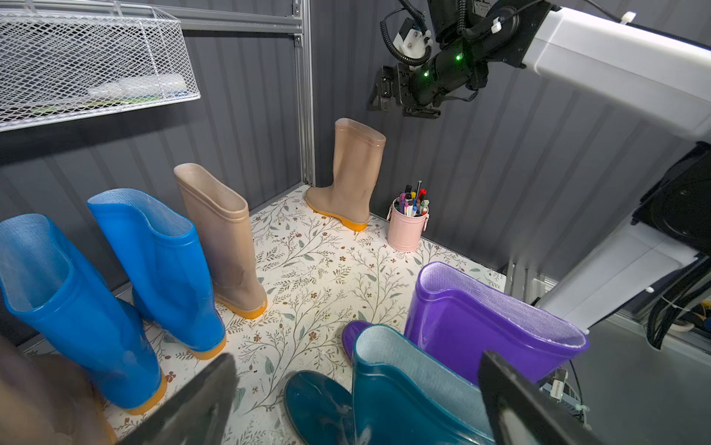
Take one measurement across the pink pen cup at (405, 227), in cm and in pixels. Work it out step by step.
Actual size ≈ 9.1 cm
Edges: (389, 221), (421, 234)
Size in the image = √((421 - 389)² + (234 - 221)²) = 35 px
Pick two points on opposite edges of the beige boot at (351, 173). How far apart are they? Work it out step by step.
Actual size ≈ 28.0 cm
Edges: (333, 216), (371, 128)
Size in the image = √((371 - 333)² + (216 - 128)²) = 96 px
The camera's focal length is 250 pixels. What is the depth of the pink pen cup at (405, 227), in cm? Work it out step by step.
Distance from the camera = focal length × actual size / size in the image = 250 × 9.1 / 35 = 65.0 cm
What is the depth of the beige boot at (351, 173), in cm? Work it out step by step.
Distance from the camera = focal length × actual size / size in the image = 250 × 28.0 / 96 = 72.9 cm
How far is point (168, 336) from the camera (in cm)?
47.0
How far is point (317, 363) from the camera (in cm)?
45.7
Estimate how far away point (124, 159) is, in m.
0.49
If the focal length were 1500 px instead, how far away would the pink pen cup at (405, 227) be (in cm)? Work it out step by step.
Distance from the camera = focal length × actual size / size in the image = 1500 × 9.1 / 35 = 390.0 cm
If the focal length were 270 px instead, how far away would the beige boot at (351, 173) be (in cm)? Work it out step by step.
Distance from the camera = focal length × actual size / size in the image = 270 × 28.0 / 96 = 78.8 cm
